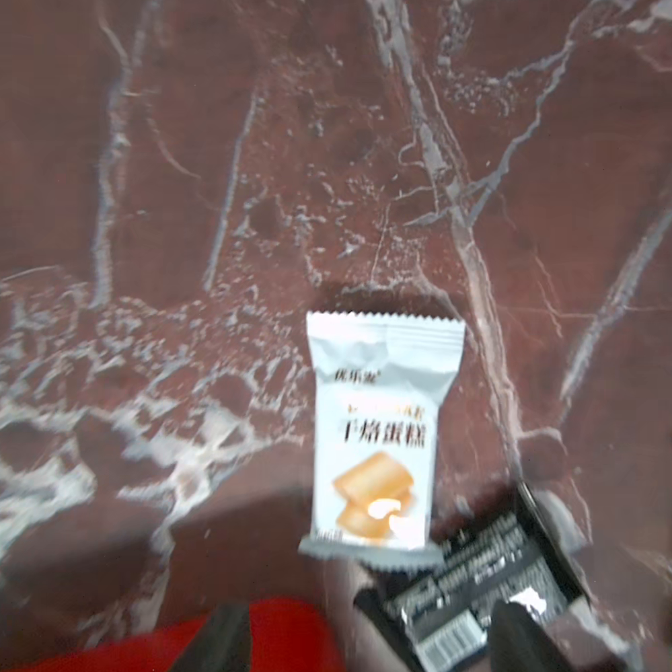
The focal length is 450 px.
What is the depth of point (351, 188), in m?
0.16
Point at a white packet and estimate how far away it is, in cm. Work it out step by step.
Position in the image: (385, 360)
Edge pixels: (374, 566), (386, 315)
Size in the image = sqrt((386 - 374)^2 + (566 - 315)^2) = 251 px
Actual size ≈ 8.7 cm
Depth = focal length * actual size / size in the image = 450 * 8.7 / 251 = 15.6 cm
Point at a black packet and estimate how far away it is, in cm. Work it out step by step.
Position in the image: (506, 562)
Edge pixels: (388, 644), (552, 541)
Size in the image = sqrt((552 - 388)^2 + (644 - 541)^2) = 194 px
Actual size ≈ 7.3 cm
Depth = focal length * actual size / size in the image = 450 * 7.3 / 194 = 16.9 cm
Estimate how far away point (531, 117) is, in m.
0.16
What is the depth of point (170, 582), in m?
0.19
